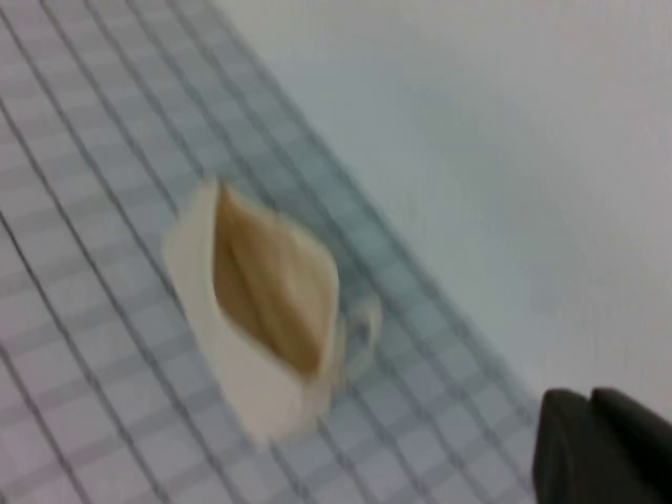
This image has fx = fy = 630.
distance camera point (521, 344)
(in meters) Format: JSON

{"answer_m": 0.564}

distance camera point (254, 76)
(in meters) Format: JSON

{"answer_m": 0.725}

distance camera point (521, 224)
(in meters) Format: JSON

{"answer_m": 0.518}

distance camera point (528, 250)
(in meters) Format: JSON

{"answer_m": 0.521}

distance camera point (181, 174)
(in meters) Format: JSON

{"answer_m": 0.622}

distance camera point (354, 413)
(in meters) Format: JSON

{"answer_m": 0.505}

